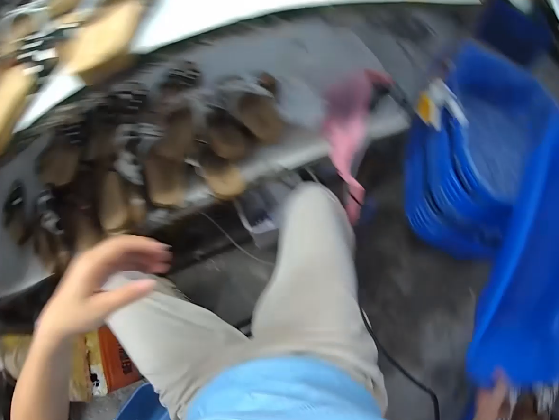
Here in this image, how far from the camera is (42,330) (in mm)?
203

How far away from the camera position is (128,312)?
1.686 ft

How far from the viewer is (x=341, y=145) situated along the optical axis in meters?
0.603

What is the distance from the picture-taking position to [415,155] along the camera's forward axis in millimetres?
822

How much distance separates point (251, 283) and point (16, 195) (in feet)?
2.932

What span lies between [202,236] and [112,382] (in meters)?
0.573

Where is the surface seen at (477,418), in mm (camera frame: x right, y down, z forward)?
(391, 385, 354)

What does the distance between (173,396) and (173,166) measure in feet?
1.505

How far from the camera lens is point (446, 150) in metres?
0.638

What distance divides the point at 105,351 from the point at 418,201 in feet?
3.422

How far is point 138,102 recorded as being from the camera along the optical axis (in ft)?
2.295

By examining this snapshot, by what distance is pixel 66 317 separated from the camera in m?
0.212

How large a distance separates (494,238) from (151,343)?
821 millimetres

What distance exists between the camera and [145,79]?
70.5 cm

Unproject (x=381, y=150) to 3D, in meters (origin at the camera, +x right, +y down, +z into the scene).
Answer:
(0.374, -0.226, 1.023)

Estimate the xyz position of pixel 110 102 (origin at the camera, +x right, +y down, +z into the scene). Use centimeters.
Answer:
(-42.4, -28.5, 61.9)

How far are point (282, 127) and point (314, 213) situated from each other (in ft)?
0.663

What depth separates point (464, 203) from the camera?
630mm
